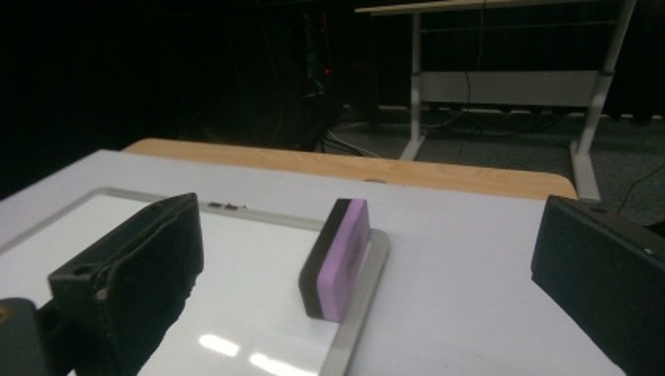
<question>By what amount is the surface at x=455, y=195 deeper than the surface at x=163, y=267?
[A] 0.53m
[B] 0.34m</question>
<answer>B</answer>
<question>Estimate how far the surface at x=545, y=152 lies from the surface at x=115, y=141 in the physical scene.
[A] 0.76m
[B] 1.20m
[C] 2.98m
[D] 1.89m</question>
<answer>D</answer>
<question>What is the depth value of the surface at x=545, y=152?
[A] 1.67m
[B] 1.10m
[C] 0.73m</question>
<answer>A</answer>
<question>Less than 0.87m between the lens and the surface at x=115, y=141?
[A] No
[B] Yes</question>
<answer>A</answer>
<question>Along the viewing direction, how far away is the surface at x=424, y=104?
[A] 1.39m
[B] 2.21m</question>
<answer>B</answer>
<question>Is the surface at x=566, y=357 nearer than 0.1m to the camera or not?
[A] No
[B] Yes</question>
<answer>A</answer>
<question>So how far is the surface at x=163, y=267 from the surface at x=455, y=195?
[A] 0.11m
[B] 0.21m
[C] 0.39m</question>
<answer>C</answer>
